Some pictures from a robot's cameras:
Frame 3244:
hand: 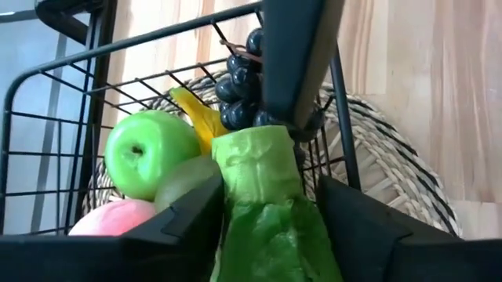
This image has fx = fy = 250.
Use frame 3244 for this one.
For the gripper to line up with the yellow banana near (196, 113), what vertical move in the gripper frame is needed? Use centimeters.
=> 0.9 cm up
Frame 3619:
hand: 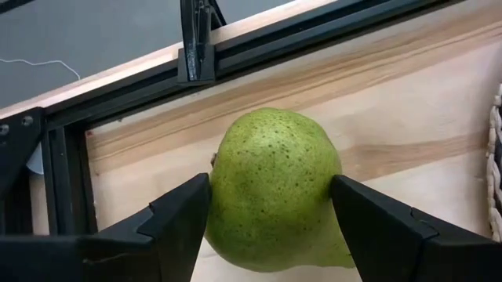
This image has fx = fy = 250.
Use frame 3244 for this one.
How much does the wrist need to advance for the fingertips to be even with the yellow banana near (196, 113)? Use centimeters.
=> 9.6 cm
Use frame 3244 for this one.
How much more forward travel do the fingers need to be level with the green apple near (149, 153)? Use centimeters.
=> 8.4 cm
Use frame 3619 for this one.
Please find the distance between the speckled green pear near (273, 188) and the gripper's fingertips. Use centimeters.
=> 1.3 cm
